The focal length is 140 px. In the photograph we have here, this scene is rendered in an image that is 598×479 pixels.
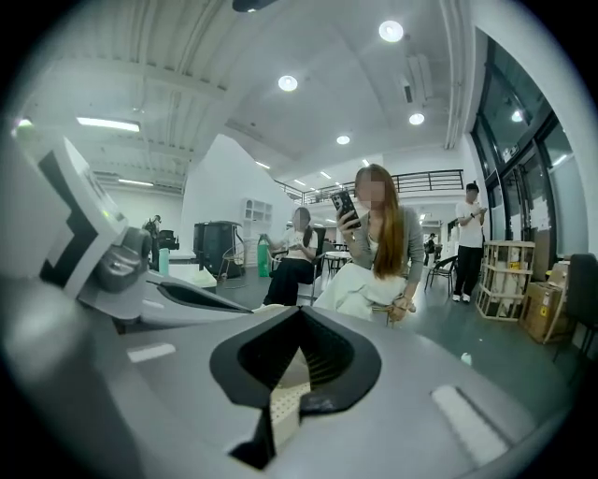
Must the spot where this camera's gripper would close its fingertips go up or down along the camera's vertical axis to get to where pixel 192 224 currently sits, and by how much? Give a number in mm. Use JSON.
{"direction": "up", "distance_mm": 330}

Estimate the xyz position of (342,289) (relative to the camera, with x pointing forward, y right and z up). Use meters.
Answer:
(0.632, 0.194, -0.249)

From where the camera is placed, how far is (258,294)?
1.89m

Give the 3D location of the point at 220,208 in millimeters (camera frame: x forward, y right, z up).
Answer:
(3105, -1976, 703)

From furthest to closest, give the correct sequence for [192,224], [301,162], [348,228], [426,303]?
[301,162]
[192,224]
[426,303]
[348,228]

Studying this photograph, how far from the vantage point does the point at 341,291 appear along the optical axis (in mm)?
632

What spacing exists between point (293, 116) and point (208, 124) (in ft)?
12.72

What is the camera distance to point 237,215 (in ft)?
11.46

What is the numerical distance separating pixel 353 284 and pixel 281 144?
687.8 centimetres

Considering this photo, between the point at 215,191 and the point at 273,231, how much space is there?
2062mm

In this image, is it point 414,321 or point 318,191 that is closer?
point 414,321

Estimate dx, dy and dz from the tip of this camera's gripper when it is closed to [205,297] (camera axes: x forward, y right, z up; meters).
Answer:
(0.012, -0.089, -0.007)

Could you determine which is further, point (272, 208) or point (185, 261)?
point (272, 208)

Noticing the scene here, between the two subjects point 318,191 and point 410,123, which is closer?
point 410,123

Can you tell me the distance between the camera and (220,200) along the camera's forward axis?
10.280 feet

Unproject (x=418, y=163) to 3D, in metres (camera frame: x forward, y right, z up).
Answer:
(4.067, 4.413, 2.800)

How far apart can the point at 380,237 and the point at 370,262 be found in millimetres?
142

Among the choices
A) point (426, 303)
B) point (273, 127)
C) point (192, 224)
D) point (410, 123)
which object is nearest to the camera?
point (426, 303)

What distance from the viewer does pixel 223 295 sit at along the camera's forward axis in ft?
5.51

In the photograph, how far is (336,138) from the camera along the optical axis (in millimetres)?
4968

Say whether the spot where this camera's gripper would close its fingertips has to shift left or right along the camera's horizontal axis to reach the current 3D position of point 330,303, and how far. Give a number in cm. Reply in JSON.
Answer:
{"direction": "right", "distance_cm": 14.7}

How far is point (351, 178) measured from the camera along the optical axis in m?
6.23

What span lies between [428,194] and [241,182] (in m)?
6.29

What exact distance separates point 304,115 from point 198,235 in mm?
5149

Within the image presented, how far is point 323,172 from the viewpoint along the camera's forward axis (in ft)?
21.48

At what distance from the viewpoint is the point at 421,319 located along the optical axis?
1183mm

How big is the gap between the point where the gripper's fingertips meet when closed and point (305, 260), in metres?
1.32
